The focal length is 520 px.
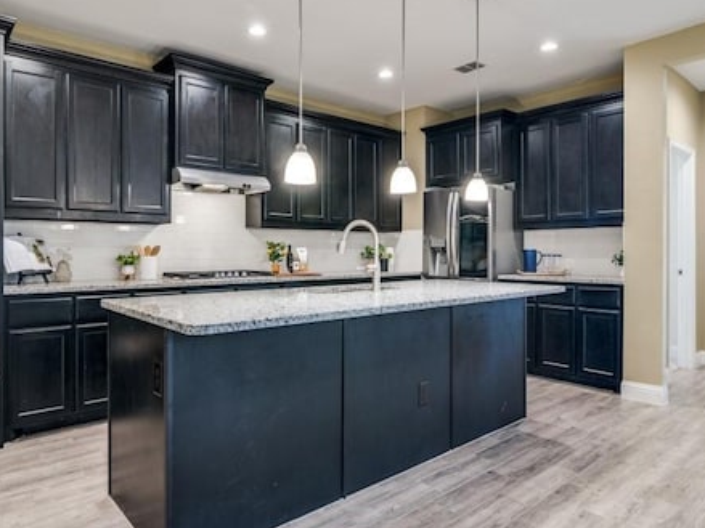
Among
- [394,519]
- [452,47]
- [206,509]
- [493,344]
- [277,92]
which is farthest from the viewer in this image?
[277,92]

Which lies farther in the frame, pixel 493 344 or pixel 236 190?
pixel 236 190

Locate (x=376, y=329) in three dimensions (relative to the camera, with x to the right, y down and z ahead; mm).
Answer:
(113, 323, 2594)

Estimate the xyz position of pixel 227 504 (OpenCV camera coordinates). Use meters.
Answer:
(-0.50, 0.96, 2.07)

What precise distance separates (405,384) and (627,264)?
2596 millimetres

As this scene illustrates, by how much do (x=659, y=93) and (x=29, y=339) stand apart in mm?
4884

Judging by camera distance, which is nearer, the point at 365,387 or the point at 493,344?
the point at 365,387

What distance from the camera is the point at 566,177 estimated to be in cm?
498

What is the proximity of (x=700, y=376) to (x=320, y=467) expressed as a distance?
434cm

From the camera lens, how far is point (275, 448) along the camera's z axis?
2.20 metres

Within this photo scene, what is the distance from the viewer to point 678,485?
279 cm

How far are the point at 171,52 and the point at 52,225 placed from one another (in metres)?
1.69

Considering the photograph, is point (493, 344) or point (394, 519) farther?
point (493, 344)

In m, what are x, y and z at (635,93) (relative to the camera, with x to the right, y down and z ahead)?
(2.26, -1.37, 4.29)

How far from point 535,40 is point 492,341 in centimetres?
244

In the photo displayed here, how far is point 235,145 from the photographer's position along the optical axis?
4.46m

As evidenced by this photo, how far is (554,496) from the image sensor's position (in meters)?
2.63

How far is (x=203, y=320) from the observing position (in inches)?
68.9

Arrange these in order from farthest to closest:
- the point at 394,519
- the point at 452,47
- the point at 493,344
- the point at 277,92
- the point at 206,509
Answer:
the point at 277,92 > the point at 452,47 > the point at 493,344 > the point at 394,519 > the point at 206,509

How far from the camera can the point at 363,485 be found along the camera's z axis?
2.58m

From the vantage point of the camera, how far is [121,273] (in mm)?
4162

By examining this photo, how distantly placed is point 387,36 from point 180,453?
133 inches

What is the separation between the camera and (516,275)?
5251 mm
